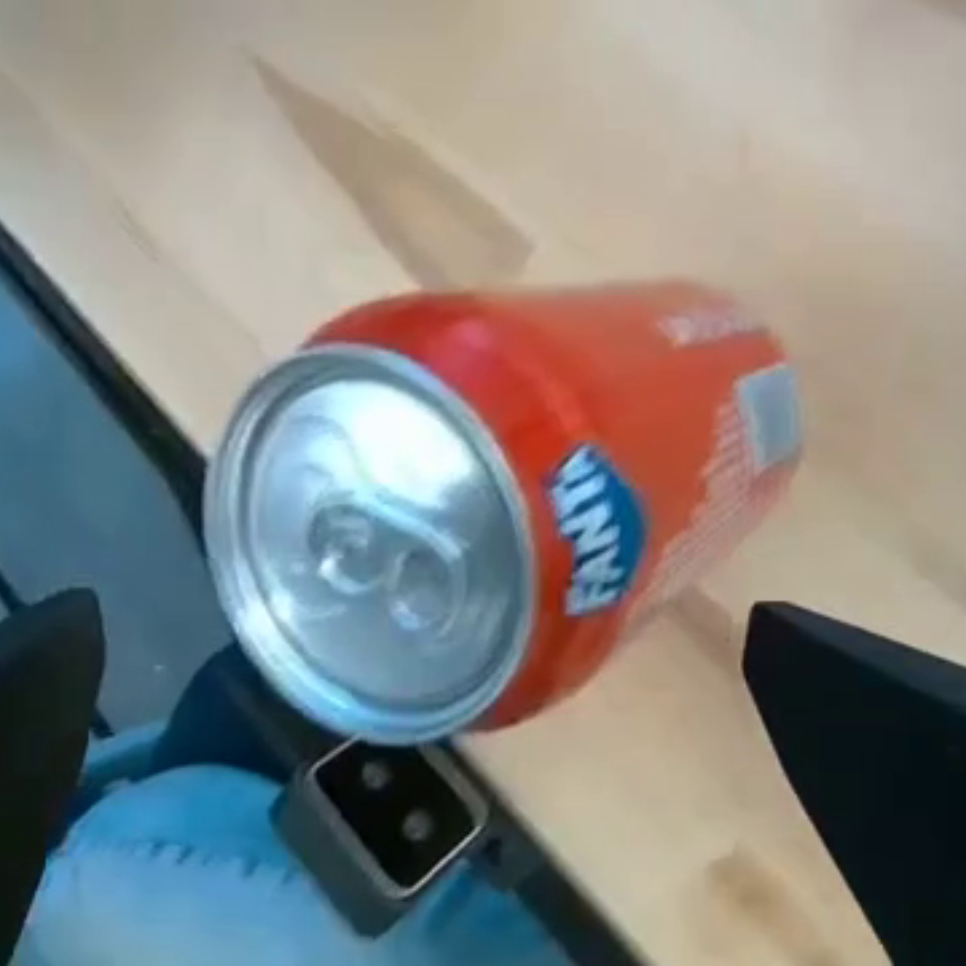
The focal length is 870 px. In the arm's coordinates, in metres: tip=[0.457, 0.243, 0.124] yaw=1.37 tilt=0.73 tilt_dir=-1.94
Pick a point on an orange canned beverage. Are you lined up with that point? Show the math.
Orange canned beverage: at (508, 497)
Spot straight below the gripper: (462, 623)
Offset right in the picture ≈ 0.007 m
Offset up in the picture ≈ 0.018 m
Picture right, in the arm's axes = (cos(yaw), sin(yaw)) = (cos(1.37), sin(1.37)) = (0.199, 0.980)
Picture up, in the arm's axes = (-sin(yaw), cos(yaw)) = (-0.980, 0.199)
Move = offset right × picture right + offset up × picture up = 0.007 × (0.199, 0.980) + 0.018 × (-0.980, 0.199) = (-0.016, 0.010) m
New position = tip + move = (0.457, 0.243) + (-0.016, 0.010) = (0.441, 0.253) m
Length of the move = √((-0.016)² + 0.010²) = 0.019 m
Lined up (within 0.02 m)? 0.019 < 0.02, so yes
